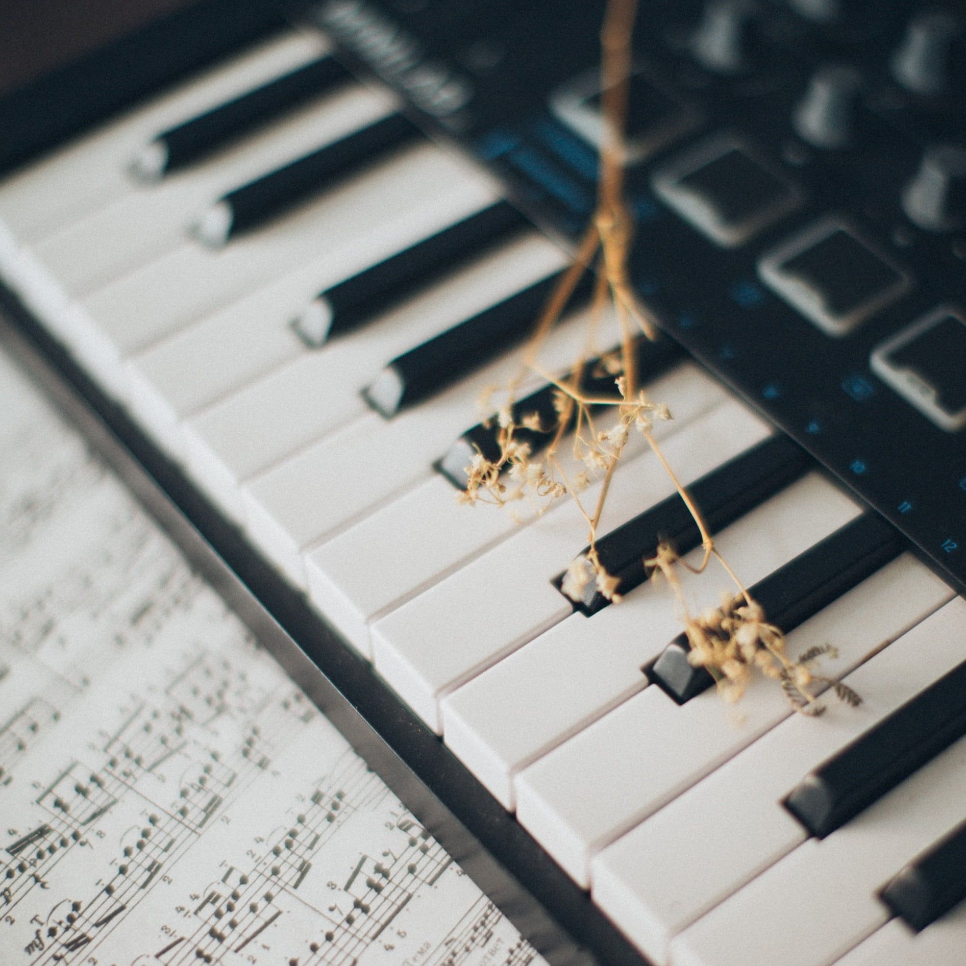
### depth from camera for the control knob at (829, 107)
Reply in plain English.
From the viewpoint of this photo, the control knob at (829, 107) is 33.3 cm away.

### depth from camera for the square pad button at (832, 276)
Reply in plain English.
From the viewpoint of this photo, the square pad button at (832, 276) is 31.6 cm away.

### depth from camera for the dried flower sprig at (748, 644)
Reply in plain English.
From the viewpoint of this photo, the dried flower sprig at (748, 644) is 26.5 cm away.

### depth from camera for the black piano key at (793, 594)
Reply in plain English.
From the viewpoint of this photo, the black piano key at (793, 594) is 28.3 cm away.

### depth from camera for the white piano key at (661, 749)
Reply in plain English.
From the viewpoint of this photo, the white piano key at (661, 749) is 27.0 cm away.

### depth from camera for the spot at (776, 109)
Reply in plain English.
From the viewpoint of this photo, the spot at (776, 109) is 34.7 cm away.

